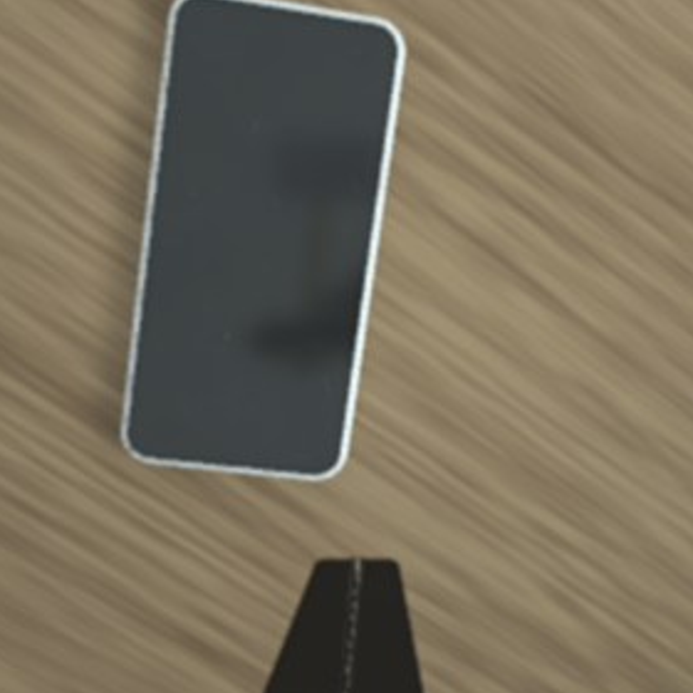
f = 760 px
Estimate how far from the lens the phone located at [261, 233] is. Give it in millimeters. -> approximately 243mm
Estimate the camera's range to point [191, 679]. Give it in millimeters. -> approximately 286mm
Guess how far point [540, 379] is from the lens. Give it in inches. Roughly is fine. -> approximately 10in
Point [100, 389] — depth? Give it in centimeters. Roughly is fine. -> approximately 26cm
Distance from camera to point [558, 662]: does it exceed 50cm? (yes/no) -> no
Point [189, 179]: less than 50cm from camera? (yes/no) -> yes
